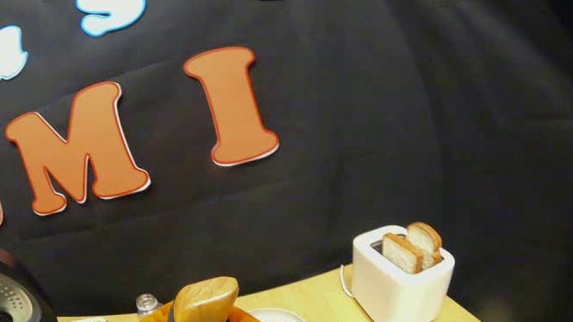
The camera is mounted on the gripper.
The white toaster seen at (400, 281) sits 365 millimetres from the camera.
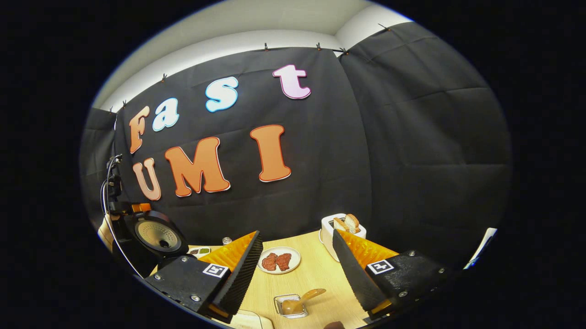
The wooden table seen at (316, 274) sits 402 millimetres from the camera.
